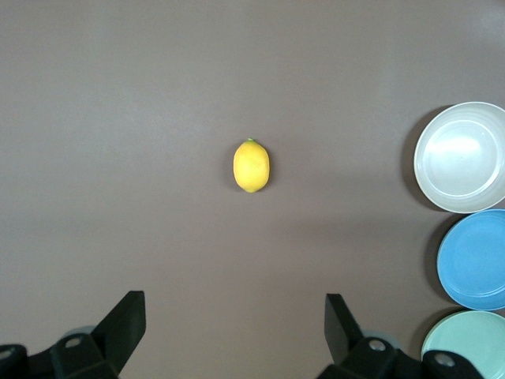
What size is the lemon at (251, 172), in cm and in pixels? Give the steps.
Real span ≈ 9.4 cm
Opposite edges: (251, 138), (251, 192)
Apparent span = 192 − 138 = 54 px
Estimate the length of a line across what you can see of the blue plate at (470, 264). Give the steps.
Real span ≈ 18.2 cm
Opposite edges: (471, 215), (471, 308)
Apparent span = 308 − 215 = 93 px
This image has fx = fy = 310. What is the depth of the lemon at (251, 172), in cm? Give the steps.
Distance from the camera = focal length × real span / apparent span = 310 × 9.4 / 54 = 54.0 cm
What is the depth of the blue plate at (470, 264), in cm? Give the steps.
Distance from the camera = focal length × real span / apparent span = 310 × 18.2 / 93 = 60.7 cm
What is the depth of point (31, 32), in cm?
53.3
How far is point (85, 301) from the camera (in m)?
0.599
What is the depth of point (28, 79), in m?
0.543
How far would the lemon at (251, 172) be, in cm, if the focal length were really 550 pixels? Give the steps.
Distance from the camera = focal length × real span / apparent span = 550 × 9.4 / 54 = 95.7 cm
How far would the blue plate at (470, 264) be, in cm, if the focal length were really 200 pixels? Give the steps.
Distance from the camera = focal length × real span / apparent span = 200 × 18.2 / 93 = 39.1 cm
